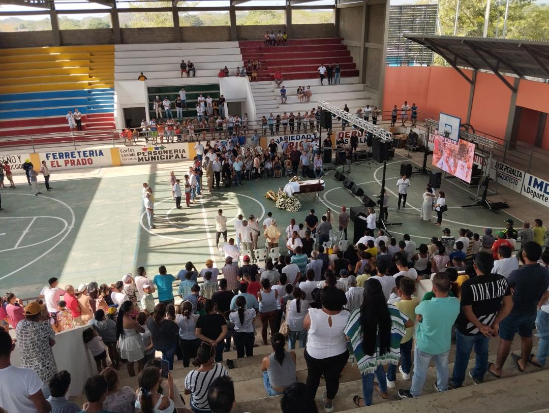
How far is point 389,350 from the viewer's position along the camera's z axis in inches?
190

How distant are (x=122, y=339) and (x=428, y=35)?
20313 mm

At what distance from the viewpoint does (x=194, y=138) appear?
26172 mm

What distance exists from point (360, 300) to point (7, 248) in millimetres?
13388

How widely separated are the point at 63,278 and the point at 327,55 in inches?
1159

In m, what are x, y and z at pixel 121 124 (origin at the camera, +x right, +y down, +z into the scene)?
(-10.07, -5.41, 29.95)

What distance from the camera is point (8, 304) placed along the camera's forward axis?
902 centimetres

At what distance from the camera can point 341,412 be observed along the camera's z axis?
445 centimetres

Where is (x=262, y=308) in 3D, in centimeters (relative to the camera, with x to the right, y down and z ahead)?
(-21, 183, 818)

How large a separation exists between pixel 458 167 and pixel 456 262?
12.0 m

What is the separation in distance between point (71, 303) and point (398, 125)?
79.7ft

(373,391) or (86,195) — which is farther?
(86,195)

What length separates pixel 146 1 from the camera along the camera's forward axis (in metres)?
34.9

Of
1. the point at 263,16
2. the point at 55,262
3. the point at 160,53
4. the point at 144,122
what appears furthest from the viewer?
the point at 263,16

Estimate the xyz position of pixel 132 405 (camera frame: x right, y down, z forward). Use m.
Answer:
(-1.43, 2.02, 4.62)

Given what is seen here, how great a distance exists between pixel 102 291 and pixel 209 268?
91.5 inches

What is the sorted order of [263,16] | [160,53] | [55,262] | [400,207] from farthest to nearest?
1. [263,16]
2. [160,53]
3. [400,207]
4. [55,262]

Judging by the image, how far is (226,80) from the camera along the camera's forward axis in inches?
1268

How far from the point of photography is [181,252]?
49.5 feet

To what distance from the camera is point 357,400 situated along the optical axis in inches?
208

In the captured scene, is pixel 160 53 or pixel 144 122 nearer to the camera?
pixel 144 122

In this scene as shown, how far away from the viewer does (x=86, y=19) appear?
35031 millimetres

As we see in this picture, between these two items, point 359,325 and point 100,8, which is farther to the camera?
point 100,8
